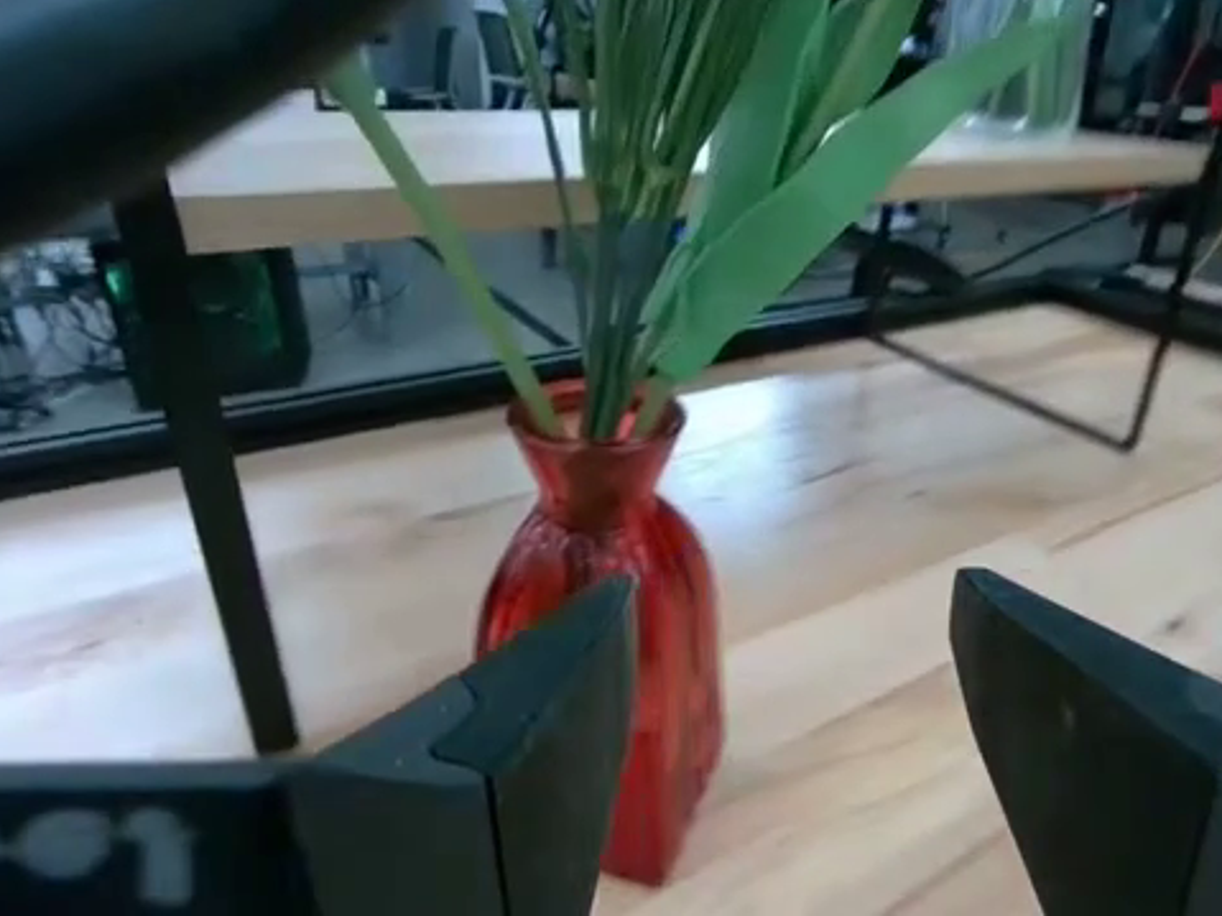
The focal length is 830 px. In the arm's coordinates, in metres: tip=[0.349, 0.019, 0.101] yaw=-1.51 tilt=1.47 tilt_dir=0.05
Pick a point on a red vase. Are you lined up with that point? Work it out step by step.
Red vase: at (600, 529)
Going straight down, the gripper lands: below the picture
Error right in the picture ≈ -0.035 m
Error up in the picture ≈ 0.064 m
Picture right, in the arm's axes = (cos(yaw), sin(yaw)) = (cos(-1.51), sin(-1.51)) = (0.061, -0.998)
Picture up, in the arm's axes = (-sin(yaw), cos(yaw)) = (0.998, 0.061)
Move = error right × picture right + error up × picture up = -0.035 × (0.061, -0.998) + 0.064 × (0.998, 0.061) = (0.062, 0.039) m
Goal = tip + move = (0.349, 0.019) + (0.062, 0.039) = (0.411, 0.058) m
Distance to move = √(0.062² + 0.039²) = 0.073 m
Lined up (within 0.02 m)? 0.073 ≥ 0.02, so no
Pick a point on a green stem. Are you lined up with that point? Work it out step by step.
Green stem: at (396, 159)
Going straight down, the gripper lands: below the picture
Error right in the picture ≈ -0.072 m
Error up in the picture ≈ 0.055 m
Picture right, in the arm's axes = (cos(yaw), sin(yaw)) = (cos(-1.51), sin(-1.51)) = (0.061, -0.998)
Picture up, in the arm's axes = (-sin(yaw), cos(yaw)) = (0.998, 0.061)
Move = error right × picture right + error up × picture up = -0.072 × (0.061, -0.998) + 0.055 × (0.998, 0.061) = (0.050, 0.075) m
Goal = tip + move = (0.349, 0.019) + (0.050, 0.075) = (0.399, 0.094) m
Distance to move = √(0.050² + 0.075²) = 0.090 m
Lined up (within 0.02 m)? 0.090 ≥ 0.02, so no
